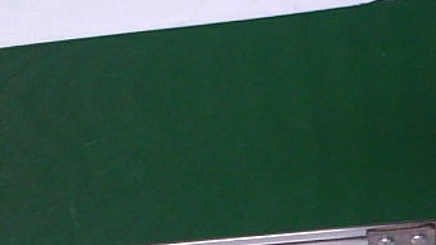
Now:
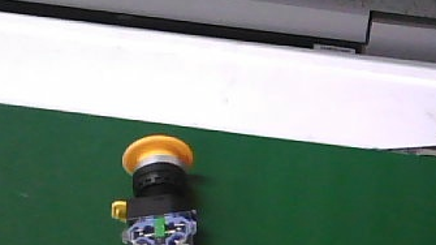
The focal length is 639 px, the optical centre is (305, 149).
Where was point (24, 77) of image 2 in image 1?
[2, 19]
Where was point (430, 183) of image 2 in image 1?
[421, 25]
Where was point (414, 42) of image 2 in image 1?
out of view
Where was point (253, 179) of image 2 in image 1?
[243, 65]
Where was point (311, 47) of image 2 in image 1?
out of view
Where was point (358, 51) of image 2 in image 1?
out of view
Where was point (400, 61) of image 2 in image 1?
out of view
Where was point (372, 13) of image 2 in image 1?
out of view
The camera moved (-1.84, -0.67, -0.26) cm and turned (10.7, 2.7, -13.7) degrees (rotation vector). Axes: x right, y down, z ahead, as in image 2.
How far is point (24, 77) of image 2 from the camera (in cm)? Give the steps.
Match in image 1: (2, 19)
Lens distortion: small
Without the rotation = (2, 19) rotated by (-10.7, -2.7, 13.7) degrees = (0, 67)
Disparity in x = 0 - 24 = -24 px
Pixels from centre = 0 - 305 = -305 px
Depth = (focal length · move right - pixels from centre · move ahead) / disparity = (639 · (-1.84) - (-305) · (-0.26)) / (-24) = (-1175.76 - 79.3) / (-24) = -1255.06 / (-24) = 52.3 cm
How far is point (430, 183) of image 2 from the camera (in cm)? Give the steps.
Match in image 1: (421, 25)
Lens distortion: small
Without the rotation = (421, 25) rotated by (-10.7, -2.7, 13.7) degrees = (400, 172)
Disparity in x = 400 - 430 = -30 px
Pixels from centre = 400 - 305 = 95 px
Depth = (focal length · move right - pixels from centre · move ahead) / disparity = (639 · (-1.84) - 95 · (-0.26)) / (-30) = (-1175.76 - (-24.7)) / (-30) = -1151.06 / (-30) = 38.4 cm
